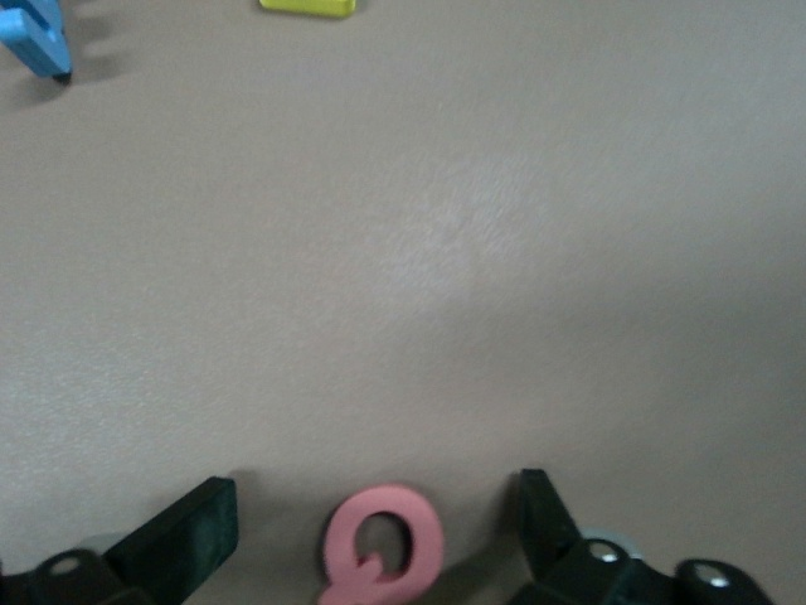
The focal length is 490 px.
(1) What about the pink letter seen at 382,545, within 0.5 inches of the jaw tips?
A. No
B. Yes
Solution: A
